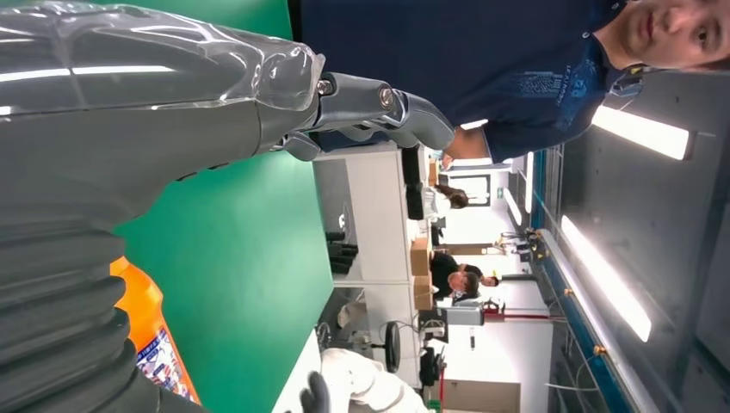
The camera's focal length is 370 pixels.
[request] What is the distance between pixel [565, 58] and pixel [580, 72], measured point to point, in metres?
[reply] 0.042 metres.
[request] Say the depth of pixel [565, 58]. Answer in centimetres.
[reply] 66.3 centimetres.
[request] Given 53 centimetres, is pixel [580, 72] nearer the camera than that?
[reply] Nope.
